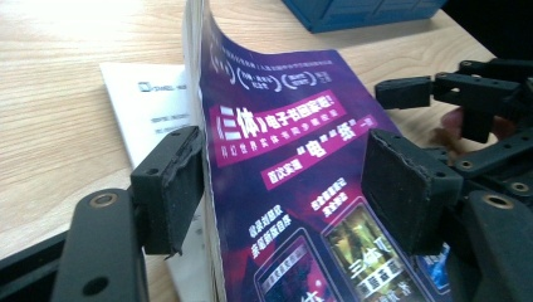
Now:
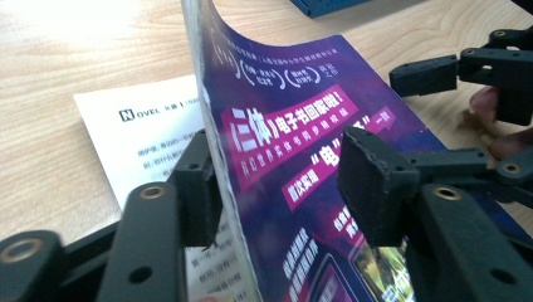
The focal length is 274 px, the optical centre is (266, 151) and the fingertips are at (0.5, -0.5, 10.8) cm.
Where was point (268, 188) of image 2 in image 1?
[247, 171]
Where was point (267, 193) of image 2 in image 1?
[244, 174]
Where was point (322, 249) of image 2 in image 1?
[295, 223]
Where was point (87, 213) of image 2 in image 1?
[99, 165]
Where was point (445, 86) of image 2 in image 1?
[421, 102]
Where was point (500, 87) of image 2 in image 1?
[466, 107]
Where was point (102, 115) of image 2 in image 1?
[123, 83]
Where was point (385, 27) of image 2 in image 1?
[375, 50]
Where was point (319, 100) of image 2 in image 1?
[313, 100]
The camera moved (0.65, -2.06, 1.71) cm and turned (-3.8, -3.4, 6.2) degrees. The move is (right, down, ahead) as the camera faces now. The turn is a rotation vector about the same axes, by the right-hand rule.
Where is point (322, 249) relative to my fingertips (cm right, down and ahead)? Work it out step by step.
Same point in image 1: (295, 223)
Lens distortion: small
Without the rotation = (295, 223) rotated by (3.8, 3.4, -6.2) degrees = (318, 200)
Shift in y = 200 − 249 = -49 px
Pixels from centre = 200 − 151 = 49 px
Depth = (focal length × move down − pixels from centre × move ahead) ÷ shift = (274 × (-2.06) − 49 × 1.71) ÷ (-49) = (-564.44 − 83.79) ÷ (-49) = -648.23 ÷ (-49) = 13.2 cm
Right of the camera = (x − centre x) × depth ÷ focal length = (322 − 266) × 13.2 ÷ 274 = 2.7 cm
Down from the camera = (y − centre y) × depth ÷ focal length = (249 − 151) × 13.2 ÷ 274 = 4.7 cm
From the fingertips = (right, down, depth) − fingertips = (2.7, 4.7, 13.2) − (0.5, -0.5, 10.8) = (2.2, 5.2, 2.4) cm
Would the fingertips close on that exact spot? no
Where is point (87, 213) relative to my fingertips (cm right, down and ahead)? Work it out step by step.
Same point in image 1: (99, 165)
Lens distortion: small
Without the rotation = (99, 165) rotated by (3.8, 3.4, -6.2) degrees = (122, 163)
Shift in y = 163 − 213 = -50 px
Pixels from centre = 163 − 151 = 12 px
Depth = (focal length × move down − pixels from centre × move ahead) ÷ shift = (274 × (-2.06) − 12 × 1.71) ÷ (-50) = (-564.44 − 20.52) ÷ (-50) = -584.96 ÷ (-50) = 11.7 cm
Right of the camera = (x − centre x) × depth ÷ focal length = (87 − 266) × 11.7 ÷ 274 = -7.6 cm
Down from the camera = (y − centre y) × depth ÷ focal length = (213 − 151) × 11.7 ÷ 274 = 2.6 cm
From the fingertips = (right, down, depth) − fingertips = (-7.6, 2.6, 11.7) − (0.5, -0.5, 10.8) = (-8.1, 3.1, 0.9) cm
Would the fingertips close on that exact spot? no
